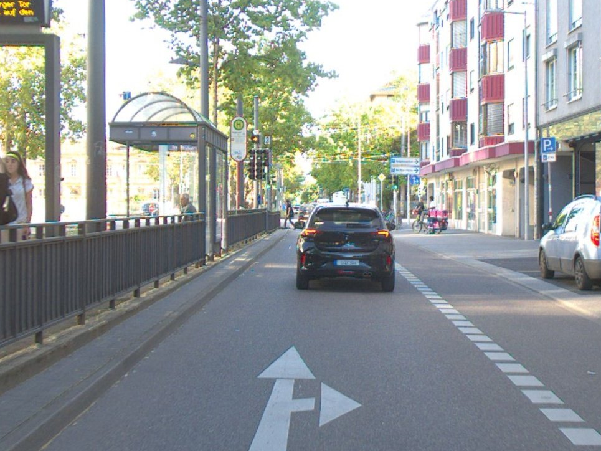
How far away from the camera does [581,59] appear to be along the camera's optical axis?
33291 millimetres

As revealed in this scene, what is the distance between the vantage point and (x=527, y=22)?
41.2 meters

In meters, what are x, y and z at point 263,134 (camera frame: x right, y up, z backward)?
(-1.68, 3.96, -46.19)

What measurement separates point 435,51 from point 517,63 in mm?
28327

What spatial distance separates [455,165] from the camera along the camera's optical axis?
58.3 m

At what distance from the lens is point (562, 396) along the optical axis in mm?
8027

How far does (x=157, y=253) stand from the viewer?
14105 mm

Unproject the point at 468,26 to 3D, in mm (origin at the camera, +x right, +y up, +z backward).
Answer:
(9507, 10729, -56199)

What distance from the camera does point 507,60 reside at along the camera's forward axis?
4547cm

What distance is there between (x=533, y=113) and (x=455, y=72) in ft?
57.9

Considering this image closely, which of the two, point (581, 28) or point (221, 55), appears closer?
point (221, 55)

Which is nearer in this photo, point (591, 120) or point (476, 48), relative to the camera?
point (591, 120)

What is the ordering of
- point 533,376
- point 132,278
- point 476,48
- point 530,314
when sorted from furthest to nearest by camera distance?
point 476,48
point 530,314
point 132,278
point 533,376

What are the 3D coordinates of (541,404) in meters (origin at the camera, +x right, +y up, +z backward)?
(1.83, -1.30, -7.60)

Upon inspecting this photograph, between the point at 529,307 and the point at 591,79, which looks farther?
the point at 591,79

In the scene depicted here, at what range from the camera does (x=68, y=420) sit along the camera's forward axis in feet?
22.5

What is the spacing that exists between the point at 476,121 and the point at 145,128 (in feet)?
122

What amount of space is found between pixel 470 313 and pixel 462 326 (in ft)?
4.91

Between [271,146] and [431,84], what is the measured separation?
75.6 ft

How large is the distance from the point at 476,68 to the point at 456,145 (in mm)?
5199

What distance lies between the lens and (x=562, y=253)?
18.7 metres

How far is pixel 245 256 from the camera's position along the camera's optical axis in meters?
22.5

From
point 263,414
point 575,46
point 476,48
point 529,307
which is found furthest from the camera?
point 476,48
